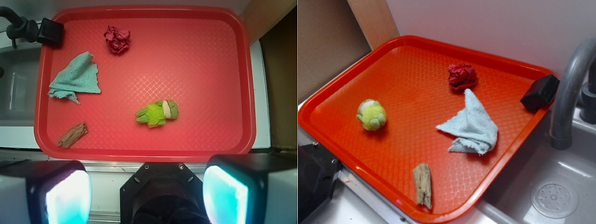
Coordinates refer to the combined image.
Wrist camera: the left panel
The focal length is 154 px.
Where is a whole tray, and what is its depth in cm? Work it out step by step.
Position in the image: (144, 151)
Edges: (37, 83), (252, 85)
Span in pixels = sqrt((252 - 37)**2 + (85 - 83)**2) = 215 px
Physical span ~ 41.9 cm
Depth = focal length * physical span / span in pixels = 154 * 41.9 / 215 = 30.0 cm
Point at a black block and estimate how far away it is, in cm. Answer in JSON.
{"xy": [50, 32], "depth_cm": 28.9}
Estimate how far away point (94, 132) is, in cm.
29.8
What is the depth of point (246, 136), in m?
0.282
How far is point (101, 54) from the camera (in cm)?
31.2
